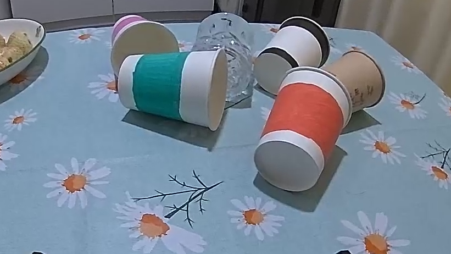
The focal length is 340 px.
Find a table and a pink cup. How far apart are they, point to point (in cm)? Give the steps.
Table: at (81, 223), depth ≈ 23.8 cm
Pink cup: at (136, 42), depth ≈ 33.6 cm
Gap in the image plane ≈ 17.2 cm
Depth gap = 33.6 − 23.8 = 9.8 cm
Distance = √(gap in the image plane² + depth gap²) = √(17.2² + 9.8²) = 19.8 cm
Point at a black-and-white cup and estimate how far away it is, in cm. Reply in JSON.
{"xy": [293, 55], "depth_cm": 34.7}
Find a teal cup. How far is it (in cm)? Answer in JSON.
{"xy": [172, 89], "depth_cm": 28.8}
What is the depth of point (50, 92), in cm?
35.9
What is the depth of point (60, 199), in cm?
25.2
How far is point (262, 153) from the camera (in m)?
0.26
